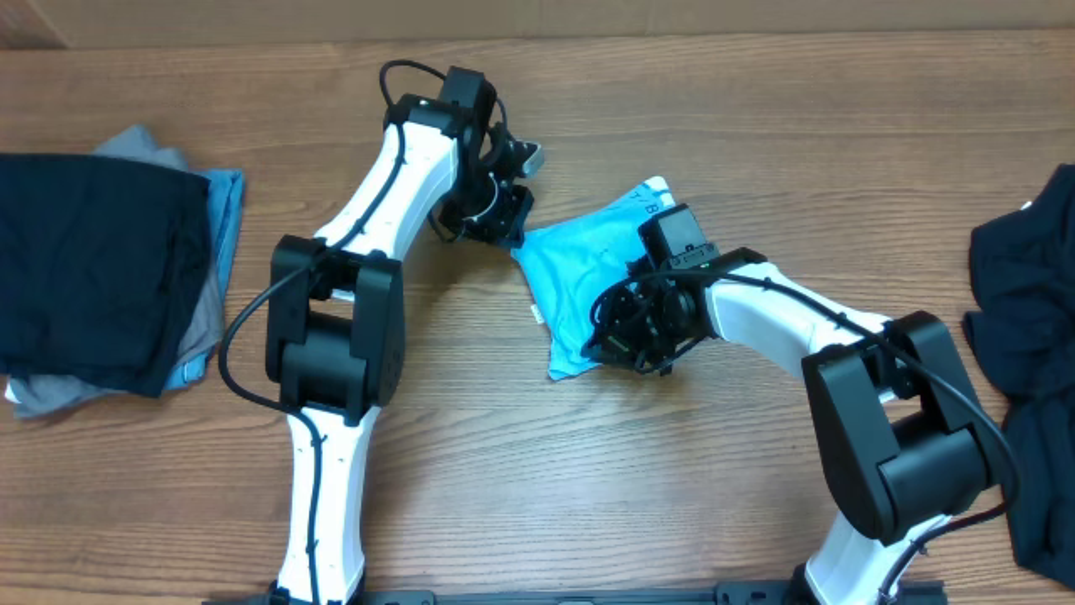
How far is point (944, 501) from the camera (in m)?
0.480
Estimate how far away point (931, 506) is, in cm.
47.9
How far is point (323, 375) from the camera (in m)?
0.578
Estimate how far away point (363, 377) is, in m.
0.574
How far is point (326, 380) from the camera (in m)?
0.580
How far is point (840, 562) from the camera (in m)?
0.613
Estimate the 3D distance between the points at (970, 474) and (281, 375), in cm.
48.0
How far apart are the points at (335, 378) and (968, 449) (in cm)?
43.5
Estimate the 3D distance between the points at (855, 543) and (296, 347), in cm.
44.4
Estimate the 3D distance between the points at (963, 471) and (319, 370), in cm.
44.4
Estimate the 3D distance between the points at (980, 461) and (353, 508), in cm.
48.1
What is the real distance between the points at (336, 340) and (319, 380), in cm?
3.3
